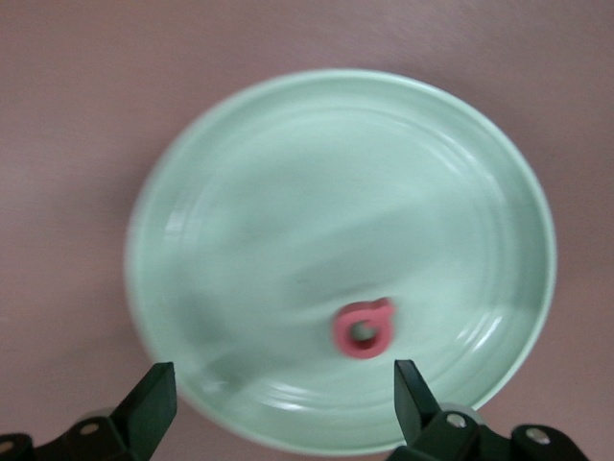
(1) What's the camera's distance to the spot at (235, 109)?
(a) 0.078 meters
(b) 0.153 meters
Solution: (b) 0.153 meters
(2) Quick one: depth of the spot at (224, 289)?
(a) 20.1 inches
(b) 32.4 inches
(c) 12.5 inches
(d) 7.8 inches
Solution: (d) 7.8 inches
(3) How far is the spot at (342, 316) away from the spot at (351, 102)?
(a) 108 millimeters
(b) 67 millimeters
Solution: (a) 108 millimeters
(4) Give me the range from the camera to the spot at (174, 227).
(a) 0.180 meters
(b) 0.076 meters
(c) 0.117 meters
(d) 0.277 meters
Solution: (a) 0.180 meters
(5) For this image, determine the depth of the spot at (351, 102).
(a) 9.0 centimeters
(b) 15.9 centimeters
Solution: (b) 15.9 centimeters
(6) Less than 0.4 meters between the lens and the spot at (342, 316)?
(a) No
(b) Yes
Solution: (b) Yes
